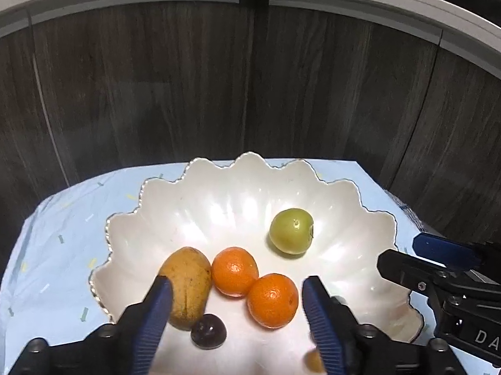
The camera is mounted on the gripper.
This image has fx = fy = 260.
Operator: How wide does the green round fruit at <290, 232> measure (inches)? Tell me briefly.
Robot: Width-wise, the green round fruit at <290, 232> comes in at 1.8 inches.
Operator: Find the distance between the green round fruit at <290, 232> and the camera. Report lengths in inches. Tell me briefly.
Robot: The green round fruit at <290, 232> lies at roughly 9.9 inches from the camera.
